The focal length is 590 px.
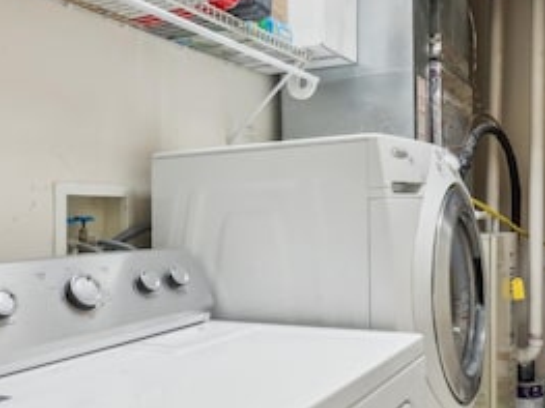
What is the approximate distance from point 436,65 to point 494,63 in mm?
791

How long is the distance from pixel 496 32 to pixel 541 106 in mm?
504

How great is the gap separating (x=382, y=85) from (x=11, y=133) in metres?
1.38

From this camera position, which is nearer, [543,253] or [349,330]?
[349,330]

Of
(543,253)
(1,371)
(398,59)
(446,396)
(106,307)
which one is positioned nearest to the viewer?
(1,371)

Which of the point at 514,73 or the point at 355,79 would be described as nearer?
the point at 355,79

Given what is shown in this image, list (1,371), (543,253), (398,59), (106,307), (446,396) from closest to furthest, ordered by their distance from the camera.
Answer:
1. (1,371)
2. (106,307)
3. (446,396)
4. (398,59)
5. (543,253)

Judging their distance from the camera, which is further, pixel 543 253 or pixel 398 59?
pixel 543 253

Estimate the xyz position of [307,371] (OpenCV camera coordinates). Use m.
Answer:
(0.06, 0.28, 0.99)

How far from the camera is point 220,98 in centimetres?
220

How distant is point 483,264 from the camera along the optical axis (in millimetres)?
2048

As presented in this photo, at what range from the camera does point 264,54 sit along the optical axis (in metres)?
1.95

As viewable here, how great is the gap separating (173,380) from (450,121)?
1.90 metres

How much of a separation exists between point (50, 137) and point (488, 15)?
8.19 feet

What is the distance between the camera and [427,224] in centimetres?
152

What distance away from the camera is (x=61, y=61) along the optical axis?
5.34ft

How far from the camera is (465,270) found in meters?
1.85

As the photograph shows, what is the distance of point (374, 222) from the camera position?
1411mm

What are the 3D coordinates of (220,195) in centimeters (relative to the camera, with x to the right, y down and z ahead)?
(-14, -2, 163)

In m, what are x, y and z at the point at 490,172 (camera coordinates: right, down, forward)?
(1.11, -0.16, 2.90)

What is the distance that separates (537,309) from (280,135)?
1423 millimetres

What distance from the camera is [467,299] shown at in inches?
73.2

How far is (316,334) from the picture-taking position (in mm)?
1326
